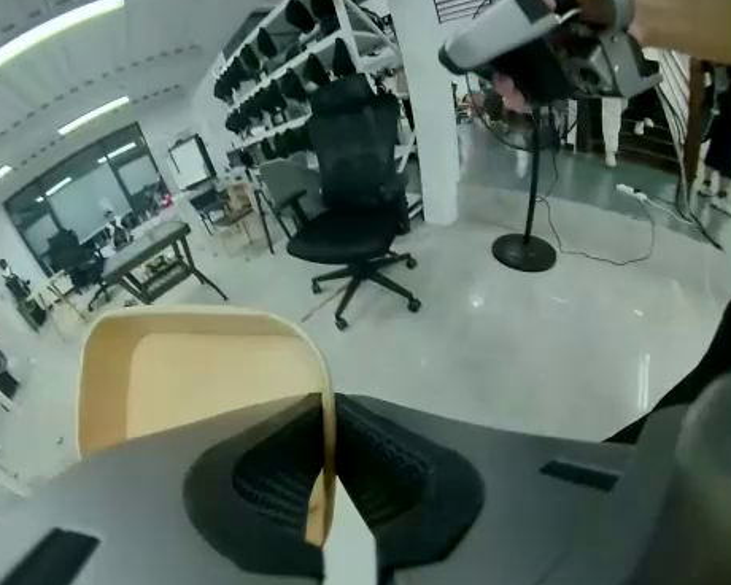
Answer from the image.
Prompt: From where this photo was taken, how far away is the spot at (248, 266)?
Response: Looks like 217 cm.

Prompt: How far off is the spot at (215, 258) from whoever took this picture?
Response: 249 cm.

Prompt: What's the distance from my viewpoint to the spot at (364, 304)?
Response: Approximately 151 cm.

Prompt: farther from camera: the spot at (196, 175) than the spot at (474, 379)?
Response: yes

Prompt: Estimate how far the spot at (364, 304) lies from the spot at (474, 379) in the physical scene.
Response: Roughly 75 cm in a straight line.

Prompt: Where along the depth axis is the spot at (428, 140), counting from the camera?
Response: Looks like 165 cm.

